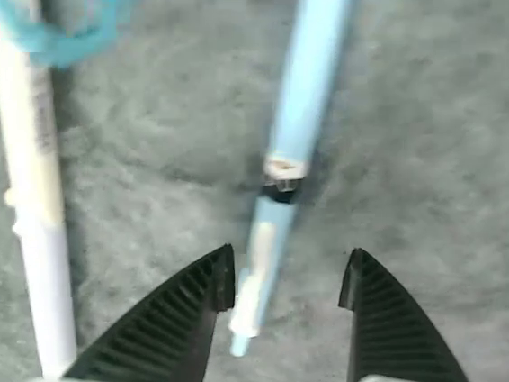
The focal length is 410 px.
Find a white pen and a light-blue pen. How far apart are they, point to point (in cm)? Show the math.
White pen: at (29, 179), depth ≈ 12.1 cm
Light-blue pen: at (291, 133), depth ≈ 11.3 cm
Difference across the image ≈ 7.8 cm
Depth difference = 12.1 - 11.3 = 0.8 cm
Total distance = √(difference across the image² + depth difference²) = √(7.8² + 0.8²) = 7.8 cm
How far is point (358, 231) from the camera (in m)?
0.132
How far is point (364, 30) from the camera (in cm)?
10.6
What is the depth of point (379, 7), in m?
0.104
